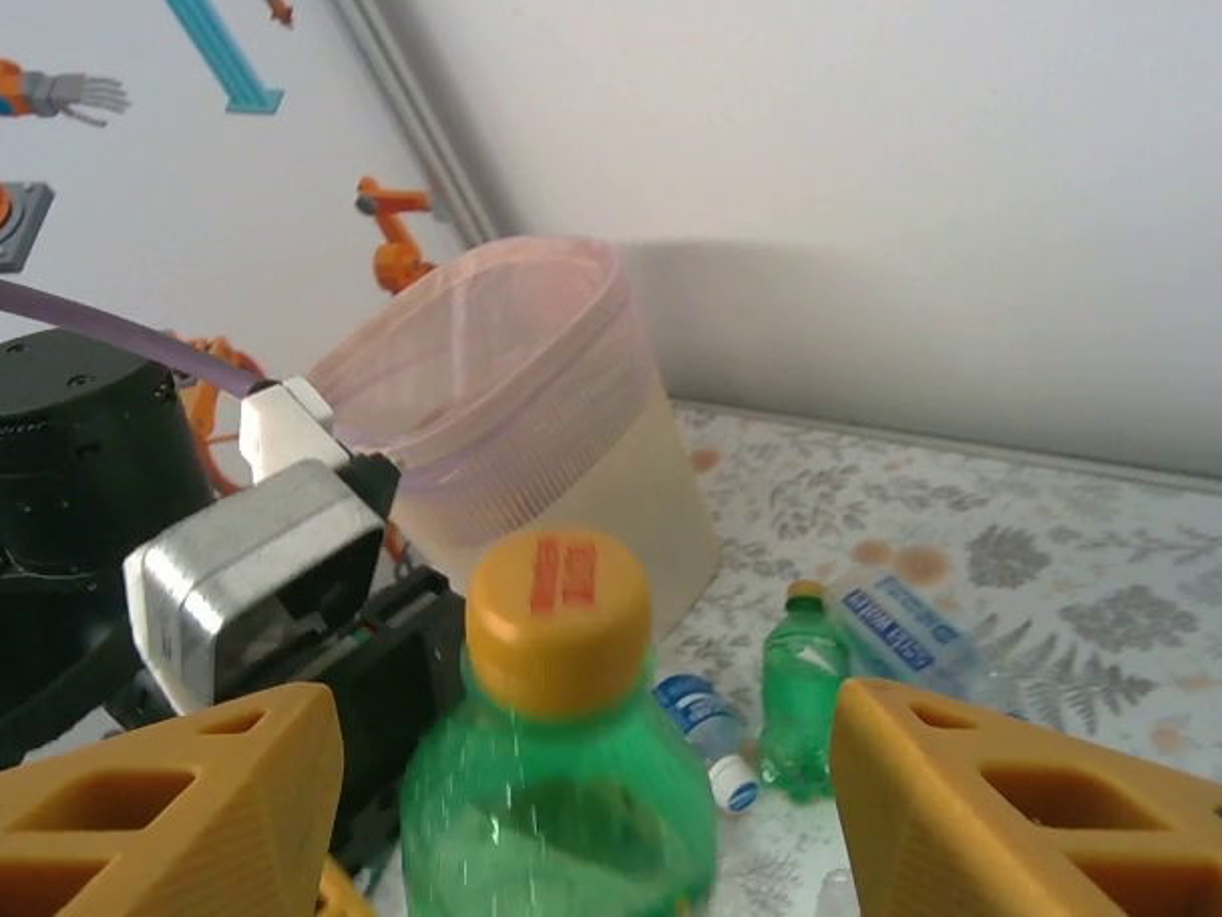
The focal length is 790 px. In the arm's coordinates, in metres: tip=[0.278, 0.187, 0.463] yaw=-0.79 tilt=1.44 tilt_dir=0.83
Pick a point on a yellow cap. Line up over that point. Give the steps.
Yellow cap: at (557, 612)
Where the gripper would land: below the picture
Gap right in the picture ≈ -0.006 m
Gap up in the picture ≈ 0.024 m
Picture right, in the arm's axes = (cos(yaw), sin(yaw)) = (cos(-0.79), sin(-0.79)) = (0.704, -0.710)
Picture up, in the arm's axes = (-sin(yaw), cos(yaw)) = (0.710, 0.704)
Move = gap right × picture right + gap up × picture up = -0.006 × (0.704, -0.710) + 0.024 × (0.710, 0.704) = (0.013, 0.021) m
New position = tip + move = (0.278, 0.187) + (0.013, 0.021) = (0.291, 0.208) m
Distance to move = √(0.013² + 0.021²) = 0.025 m
Lined up to begin with (within 0.02 m)? 0.025 ≥ 0.02, so no
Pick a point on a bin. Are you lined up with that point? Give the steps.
Bin: at (539, 435)
Where the gripper would land: below the picture
Gap right in the picture ≈ -0.108 m
Gap up in the picture ≈ 0.372 m
Picture right, in the arm's axes = (cos(yaw), sin(yaw)) = (cos(-0.79), sin(-0.79)) = (0.704, -0.710)
Picture up, in the arm's axes = (-sin(yaw), cos(yaw)) = (0.710, 0.704)
Move = gap right × picture right + gap up × picture up = -0.108 × (0.704, -0.710) + 0.372 × (0.710, 0.704) = (0.188, 0.339) m
New position = tip + move = (0.278, 0.187) + (0.188, 0.339) = (0.466, 0.526) m
Distance to move = √(0.188² + 0.339²) = 0.388 m
Lined up (within 0.02 m)? 0.388 ≥ 0.02, so no
